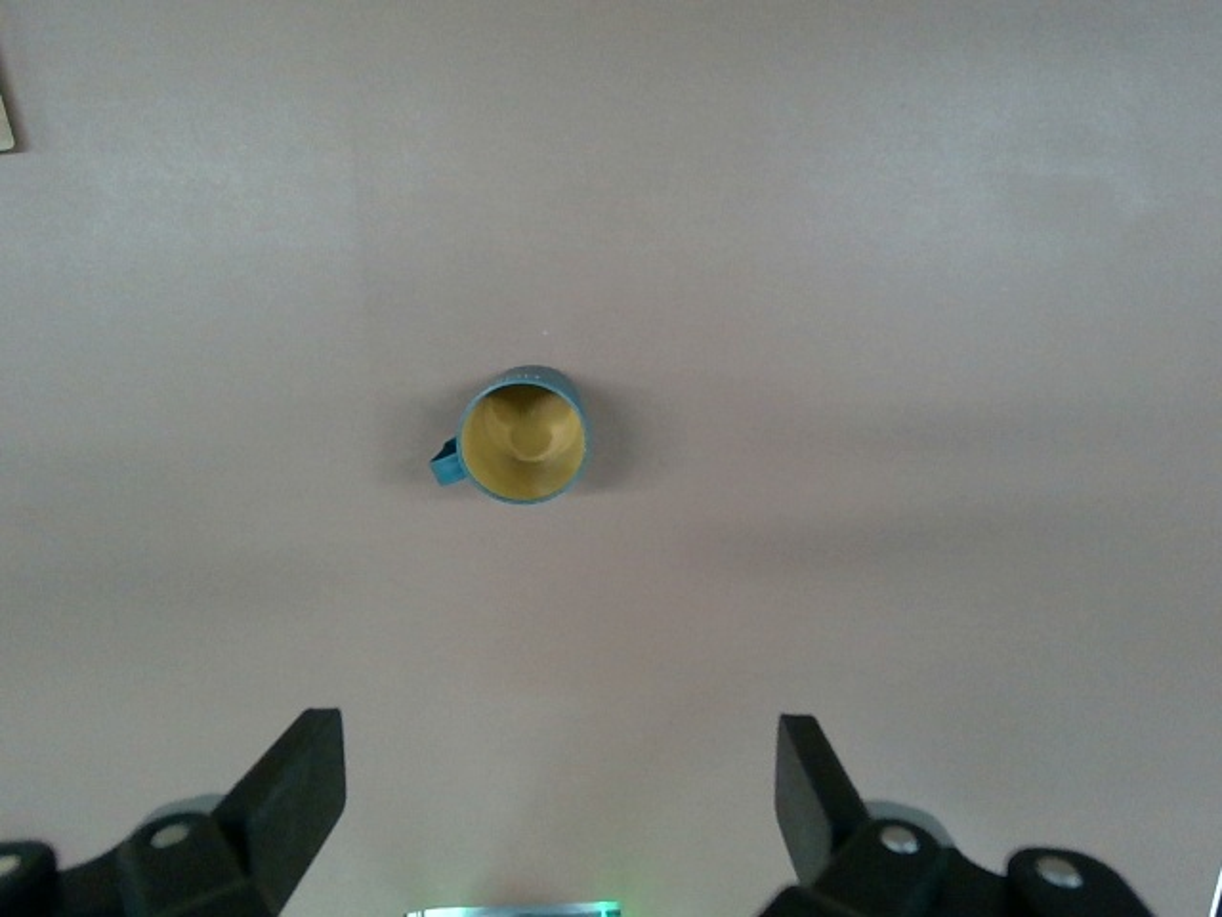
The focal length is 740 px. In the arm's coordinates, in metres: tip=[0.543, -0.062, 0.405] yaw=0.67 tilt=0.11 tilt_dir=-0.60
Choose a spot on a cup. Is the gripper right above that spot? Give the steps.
Cup: at (522, 438)
Going straight down, the gripper lands at: (577, 421)
Offset right in the picture ≈ -0.042 m
Offset up in the picture ≈ -0.013 m
Picture right, in the arm's axes = (cos(yaw), sin(yaw)) = (cos(0.67), sin(0.67)) = (0.784, 0.621)
Picture up, in the arm's axes = (-sin(yaw), cos(yaw)) = (-0.621, 0.784)
Move = offset right · picture right + offset up · picture up = -0.042 · (0.784, 0.621) + (-0.013) · (-0.621, 0.784) = (-0.025, -0.036) m
Target = tip + move = (0.543, -0.062) + (-0.025, -0.036) = (0.518, -0.098) m
Length of the move = √((-0.025)² + (-0.036)²) = 0.044 m
Lined up (within 0.02 m)? 0.044 ≥ 0.02, so no
